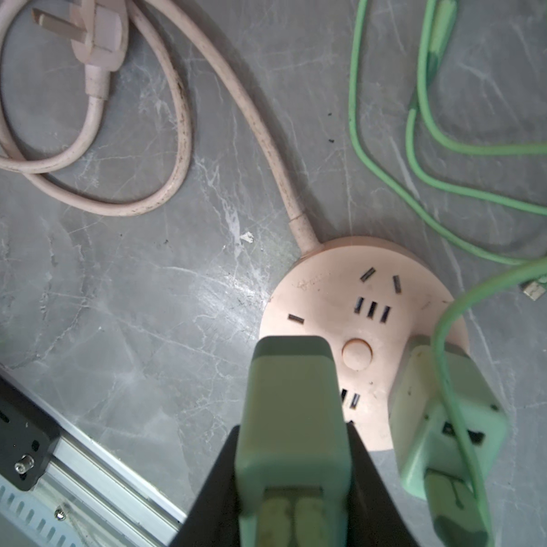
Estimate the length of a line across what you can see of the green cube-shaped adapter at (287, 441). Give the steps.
Actual span ≈ 2.5 cm
Endpoints: (237, 441), (348, 441)
Apparent span = 348 - 237 = 111 px
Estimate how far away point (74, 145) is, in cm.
18.2
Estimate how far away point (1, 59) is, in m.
0.189
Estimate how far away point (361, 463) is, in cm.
7.6
